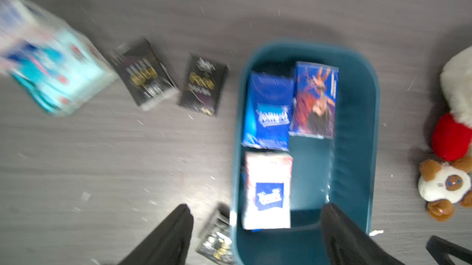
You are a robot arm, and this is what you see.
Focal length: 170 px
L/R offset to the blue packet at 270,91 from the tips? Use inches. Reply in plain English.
That's 0.8 inches to the right.
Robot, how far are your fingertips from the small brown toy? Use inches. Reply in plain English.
approx 13.6 inches
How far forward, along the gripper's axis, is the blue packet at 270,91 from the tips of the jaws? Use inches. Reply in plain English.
Something like 4.5 inches.
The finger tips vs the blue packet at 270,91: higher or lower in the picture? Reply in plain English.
In the picture, the finger tips appear lower than the blue packet at 270,91.
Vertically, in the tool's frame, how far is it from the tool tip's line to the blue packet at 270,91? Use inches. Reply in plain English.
1.0 inches up in the tool frame.
